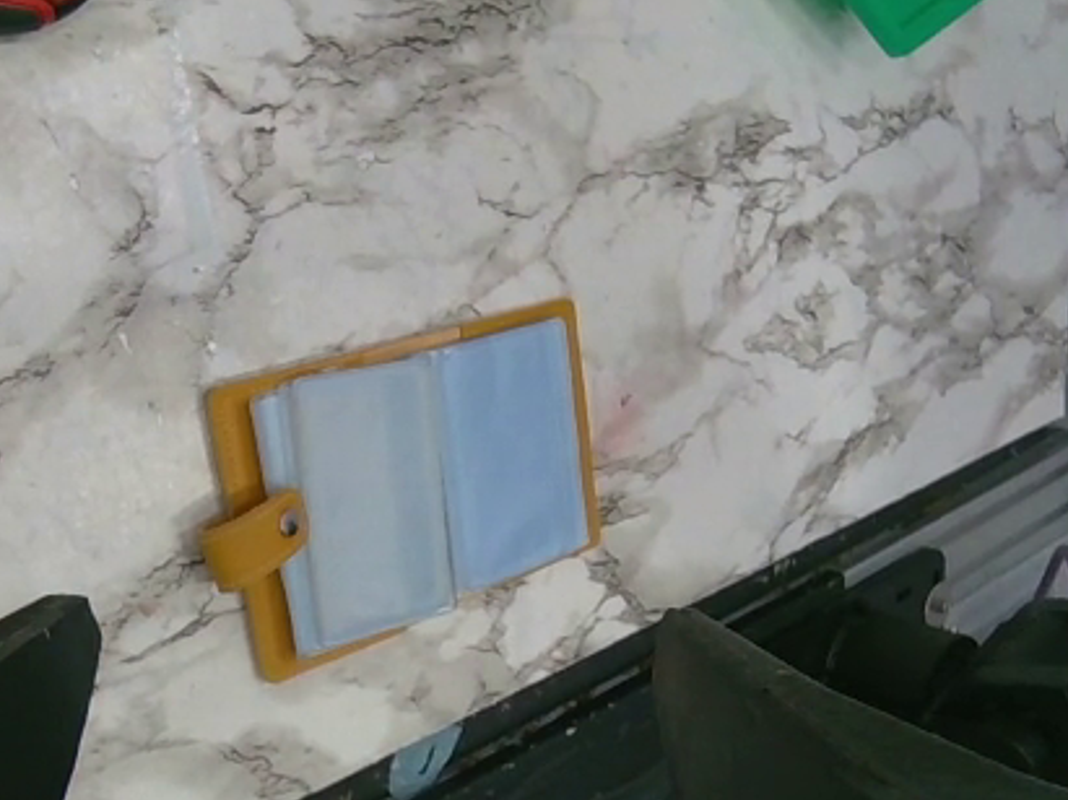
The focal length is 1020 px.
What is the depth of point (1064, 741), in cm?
42.8
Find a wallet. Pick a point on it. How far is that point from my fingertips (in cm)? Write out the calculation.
Where the fingertips would meet: pixel (363, 634), depth: about 14.9 cm
Wallet: pixel (409, 474), depth: about 35.9 cm
Forward = object depth - fingertip depth = 35.9 - 14.9 = 21.0 cm
Right of the fingertips: about 0.7 cm
Down from the fingertips: about -3.0 cm
Distance = sqrt(forward^2 + right^2 + down^2) = sqrt(21.0^2 + 0.7^2 + (-3.0)^2) = 21.2 cm
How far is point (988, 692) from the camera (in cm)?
45.6
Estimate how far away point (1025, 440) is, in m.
0.66
